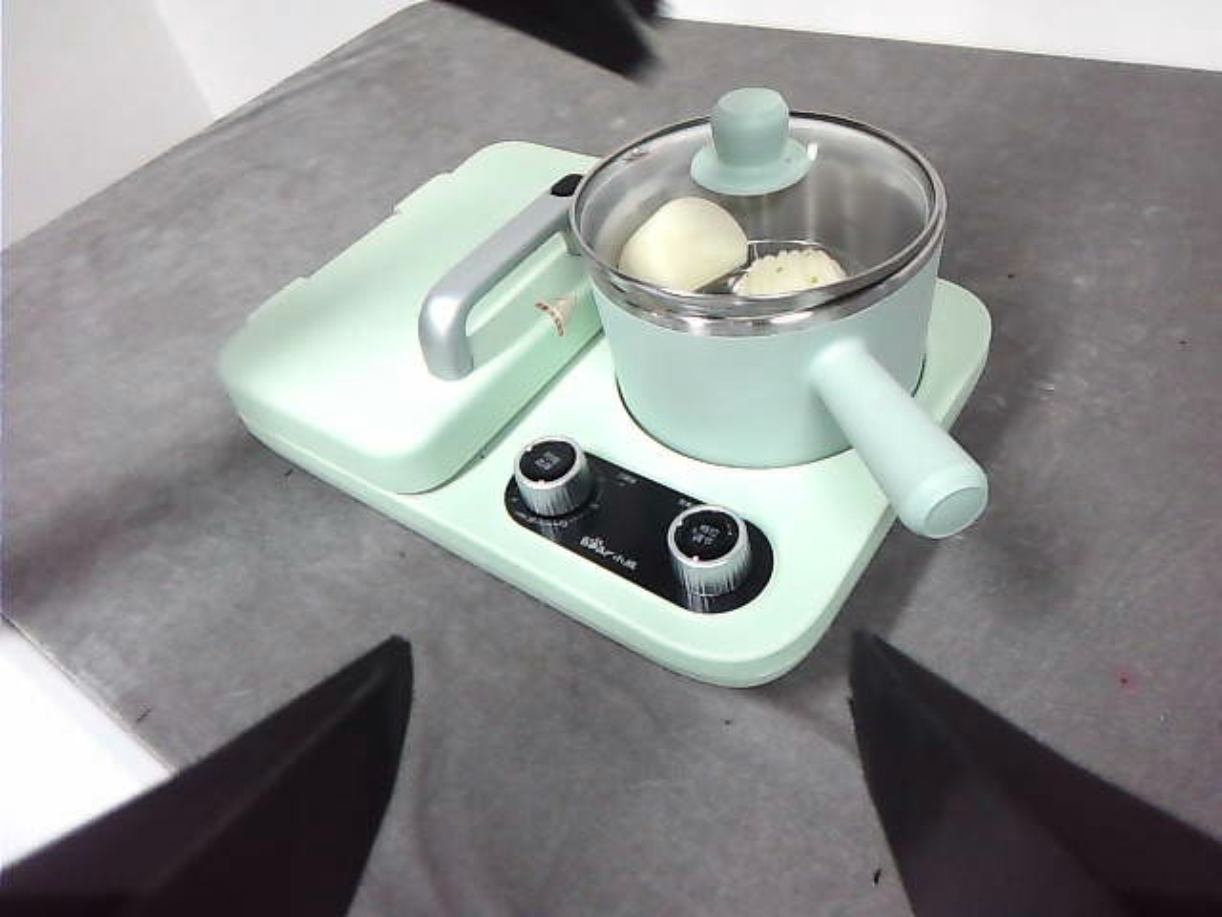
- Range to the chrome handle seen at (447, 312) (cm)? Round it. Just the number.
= 40
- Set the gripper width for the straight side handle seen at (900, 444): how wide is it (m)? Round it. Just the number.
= 0.03
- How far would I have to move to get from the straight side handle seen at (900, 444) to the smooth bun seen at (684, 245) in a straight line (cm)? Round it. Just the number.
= 15
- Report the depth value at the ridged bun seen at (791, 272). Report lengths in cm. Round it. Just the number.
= 39
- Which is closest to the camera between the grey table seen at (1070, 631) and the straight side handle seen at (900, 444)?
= straight side handle
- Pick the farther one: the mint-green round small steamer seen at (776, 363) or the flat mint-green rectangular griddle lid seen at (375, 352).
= flat mint-green rectangular griddle lid
